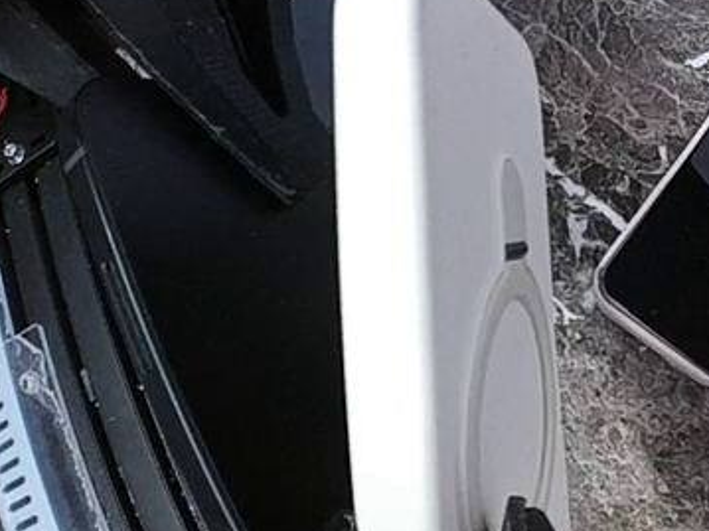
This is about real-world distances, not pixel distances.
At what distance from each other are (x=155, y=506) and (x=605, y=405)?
20.9 cm

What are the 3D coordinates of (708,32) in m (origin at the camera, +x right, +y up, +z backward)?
(0.176, 0.115, -0.291)

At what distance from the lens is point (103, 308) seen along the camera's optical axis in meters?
0.339

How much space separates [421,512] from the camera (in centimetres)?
7.8

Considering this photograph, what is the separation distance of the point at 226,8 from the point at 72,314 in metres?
0.249

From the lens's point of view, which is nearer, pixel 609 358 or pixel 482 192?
pixel 482 192

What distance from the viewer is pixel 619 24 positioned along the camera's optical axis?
306 mm

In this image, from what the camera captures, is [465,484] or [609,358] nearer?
[465,484]

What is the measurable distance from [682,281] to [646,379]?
0.142ft

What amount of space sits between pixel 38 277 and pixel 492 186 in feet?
1.063

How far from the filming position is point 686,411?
250 mm

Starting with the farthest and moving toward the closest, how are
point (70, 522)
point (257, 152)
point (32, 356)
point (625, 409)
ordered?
point (32, 356)
point (70, 522)
point (625, 409)
point (257, 152)

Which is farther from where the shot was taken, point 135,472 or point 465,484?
point 135,472

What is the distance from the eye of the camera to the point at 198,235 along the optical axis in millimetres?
113

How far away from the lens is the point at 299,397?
0.368 feet

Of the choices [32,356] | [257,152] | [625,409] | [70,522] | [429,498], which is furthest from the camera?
[32,356]

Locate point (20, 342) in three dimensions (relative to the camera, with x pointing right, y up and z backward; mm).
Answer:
(-184, -45, -343)

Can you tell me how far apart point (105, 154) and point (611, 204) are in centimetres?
23.4

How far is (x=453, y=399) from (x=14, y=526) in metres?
0.329

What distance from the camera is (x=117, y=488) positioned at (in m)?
0.309

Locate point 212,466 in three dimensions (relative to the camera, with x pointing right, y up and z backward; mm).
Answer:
(-21, -30, -97)

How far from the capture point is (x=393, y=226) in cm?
7.9

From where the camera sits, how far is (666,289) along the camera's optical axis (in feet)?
0.833
